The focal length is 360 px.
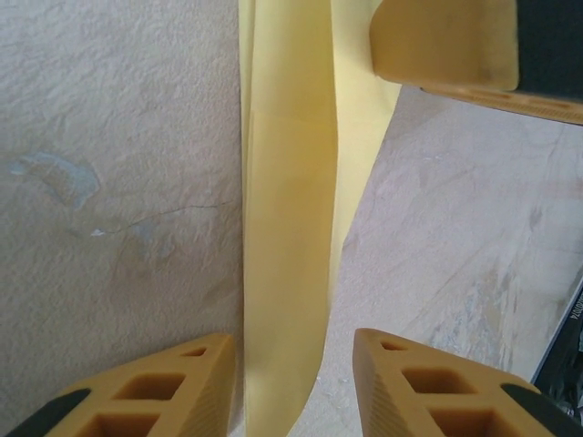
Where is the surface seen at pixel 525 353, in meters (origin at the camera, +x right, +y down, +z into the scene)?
(0.174, 0.101, 0.257)

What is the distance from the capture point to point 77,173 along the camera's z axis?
0.071m

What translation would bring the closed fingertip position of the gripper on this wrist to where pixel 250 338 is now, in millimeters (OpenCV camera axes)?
(-11, 0, 6)

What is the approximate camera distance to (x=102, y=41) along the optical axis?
0.071 metres

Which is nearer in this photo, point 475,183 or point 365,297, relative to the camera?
point 365,297

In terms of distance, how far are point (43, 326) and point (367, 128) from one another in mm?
99

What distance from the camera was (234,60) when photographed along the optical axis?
0.090 m

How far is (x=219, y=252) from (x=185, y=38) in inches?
2.06

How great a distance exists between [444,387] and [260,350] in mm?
50

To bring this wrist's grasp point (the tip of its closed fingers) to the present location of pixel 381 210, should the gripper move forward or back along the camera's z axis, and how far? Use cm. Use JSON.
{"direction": "forward", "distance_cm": 4.0}

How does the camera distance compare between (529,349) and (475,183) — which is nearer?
(475,183)

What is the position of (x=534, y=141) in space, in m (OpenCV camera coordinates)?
(0.158, -0.048, 0.226)

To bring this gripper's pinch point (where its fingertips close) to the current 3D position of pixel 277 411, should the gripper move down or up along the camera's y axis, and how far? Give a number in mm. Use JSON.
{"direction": "down", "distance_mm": 26}

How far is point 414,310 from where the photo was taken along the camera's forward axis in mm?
156

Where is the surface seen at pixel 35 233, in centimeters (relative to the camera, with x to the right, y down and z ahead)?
(-4.8, 0.3, 6.8)

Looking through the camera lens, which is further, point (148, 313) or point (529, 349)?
point (529, 349)

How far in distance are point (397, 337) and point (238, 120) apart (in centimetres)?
6.7

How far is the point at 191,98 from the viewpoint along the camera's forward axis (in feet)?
0.276

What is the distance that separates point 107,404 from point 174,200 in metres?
0.043

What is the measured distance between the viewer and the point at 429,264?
159 millimetres

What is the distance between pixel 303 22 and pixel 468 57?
0.159 ft

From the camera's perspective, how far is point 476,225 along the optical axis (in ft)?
0.609

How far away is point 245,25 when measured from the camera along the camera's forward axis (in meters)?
0.090

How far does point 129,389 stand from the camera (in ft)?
0.224

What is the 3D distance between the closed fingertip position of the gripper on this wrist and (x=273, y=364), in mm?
16

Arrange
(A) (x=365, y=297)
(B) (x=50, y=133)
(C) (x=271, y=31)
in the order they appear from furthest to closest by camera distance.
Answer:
(A) (x=365, y=297) > (C) (x=271, y=31) > (B) (x=50, y=133)

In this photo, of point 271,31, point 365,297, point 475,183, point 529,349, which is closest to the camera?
point 271,31
